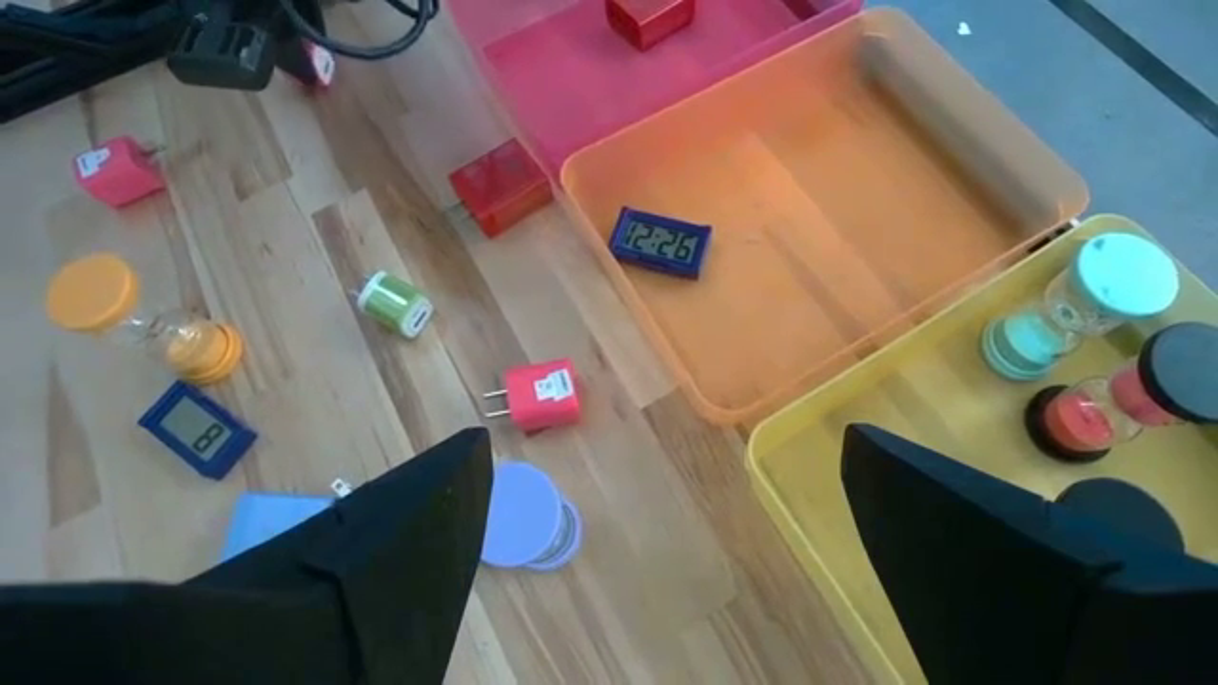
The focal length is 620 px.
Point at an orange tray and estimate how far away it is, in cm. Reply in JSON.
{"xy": [872, 187], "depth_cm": 42.7}
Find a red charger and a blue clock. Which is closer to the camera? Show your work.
Red charger: at (539, 383), depth: about 35.3 cm
Blue clock: at (661, 244), depth: about 40.5 cm
Depths: 35.3 < 40.5
Answer: red charger
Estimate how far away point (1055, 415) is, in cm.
34.2
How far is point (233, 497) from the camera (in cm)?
37.2
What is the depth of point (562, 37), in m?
0.496
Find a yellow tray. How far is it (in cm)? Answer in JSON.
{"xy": [923, 389], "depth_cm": 37.3}
